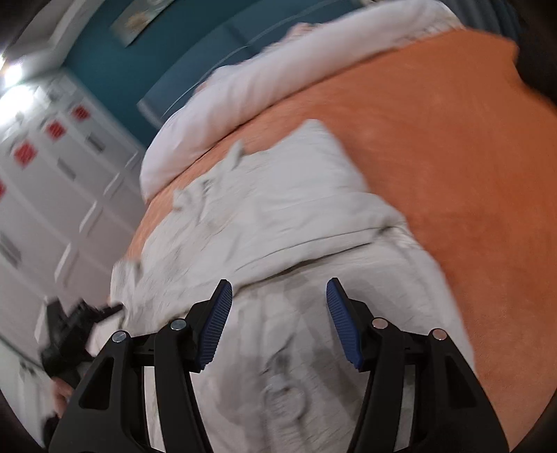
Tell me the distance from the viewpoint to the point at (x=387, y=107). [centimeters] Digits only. 28.0
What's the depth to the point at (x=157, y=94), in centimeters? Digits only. 131.2
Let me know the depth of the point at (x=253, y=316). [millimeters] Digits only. 150
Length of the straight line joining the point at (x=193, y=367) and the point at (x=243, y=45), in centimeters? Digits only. 174.0
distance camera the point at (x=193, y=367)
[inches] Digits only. 2.5
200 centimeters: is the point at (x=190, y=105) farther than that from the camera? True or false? false
